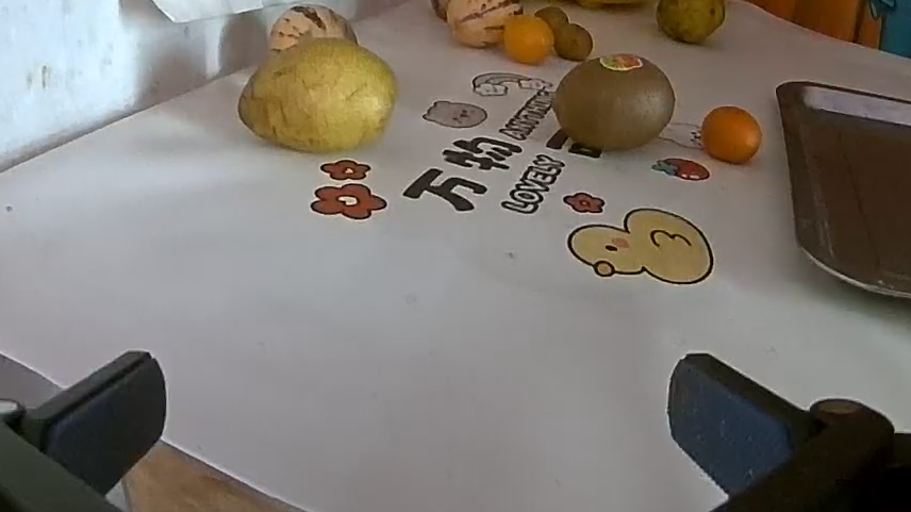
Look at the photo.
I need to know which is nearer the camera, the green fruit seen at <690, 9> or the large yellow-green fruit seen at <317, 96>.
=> The large yellow-green fruit.
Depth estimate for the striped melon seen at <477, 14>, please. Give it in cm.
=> About 53.9 centimeters.
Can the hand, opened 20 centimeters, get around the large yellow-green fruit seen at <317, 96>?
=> Yep.
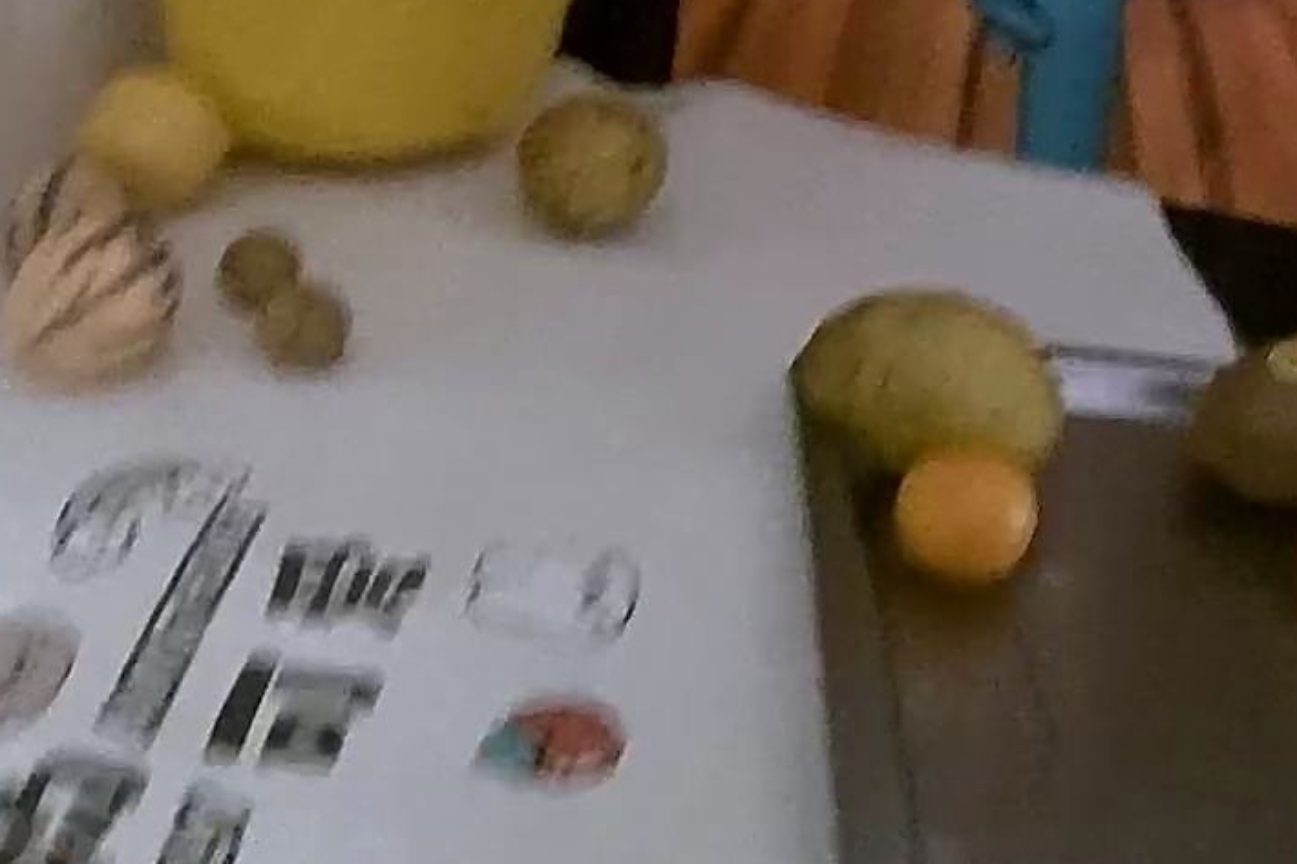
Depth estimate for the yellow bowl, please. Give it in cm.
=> About 47.0 centimeters.
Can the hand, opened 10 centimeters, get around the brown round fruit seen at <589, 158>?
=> Yep.
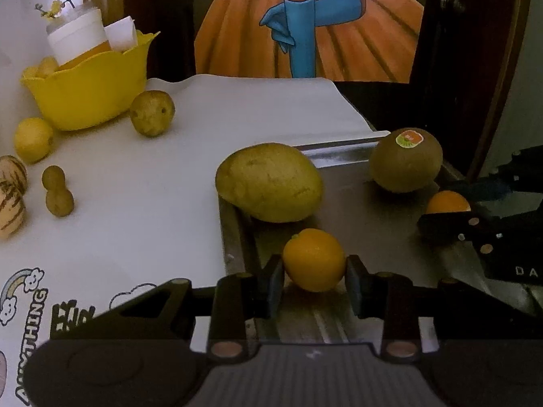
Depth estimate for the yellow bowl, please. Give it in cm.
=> About 26.1 centimeters.
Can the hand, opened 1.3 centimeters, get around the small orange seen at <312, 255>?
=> Nope.
